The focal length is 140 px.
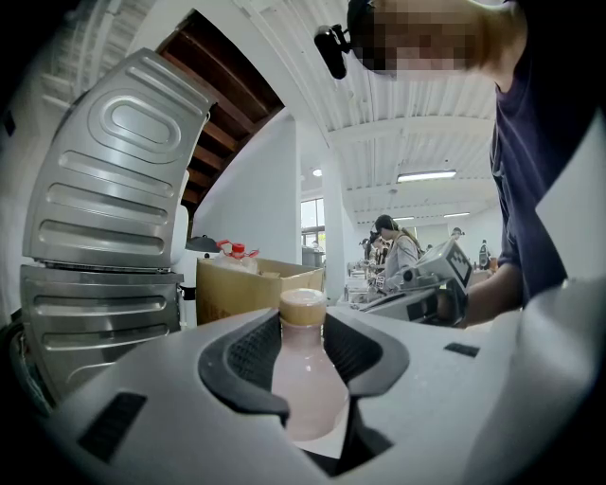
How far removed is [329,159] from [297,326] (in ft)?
7.436

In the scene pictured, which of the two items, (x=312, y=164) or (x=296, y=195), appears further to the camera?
(x=312, y=164)

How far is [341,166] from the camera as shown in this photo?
97.23 inches

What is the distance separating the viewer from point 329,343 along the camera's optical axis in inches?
3.68

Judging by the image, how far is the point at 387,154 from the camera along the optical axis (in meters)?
2.029

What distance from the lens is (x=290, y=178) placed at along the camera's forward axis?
1.183 m

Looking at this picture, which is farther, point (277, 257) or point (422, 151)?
point (422, 151)

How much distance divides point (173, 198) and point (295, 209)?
33.33 inches

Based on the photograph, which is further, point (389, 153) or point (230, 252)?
point (389, 153)

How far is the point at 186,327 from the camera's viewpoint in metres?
0.382

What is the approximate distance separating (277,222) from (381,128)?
69.14 inches

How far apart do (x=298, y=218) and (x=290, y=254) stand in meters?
0.297

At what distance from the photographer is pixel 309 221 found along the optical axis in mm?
3830

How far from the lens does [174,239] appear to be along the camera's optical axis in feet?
1.313

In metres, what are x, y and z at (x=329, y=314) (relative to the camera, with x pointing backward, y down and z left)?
(-0.096, 0.053, -0.019)

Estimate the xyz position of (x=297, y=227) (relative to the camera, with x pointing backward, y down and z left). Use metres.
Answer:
(-1.120, -0.110, 0.036)

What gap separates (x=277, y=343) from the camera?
3.84 inches

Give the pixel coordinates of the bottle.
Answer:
(306,379)
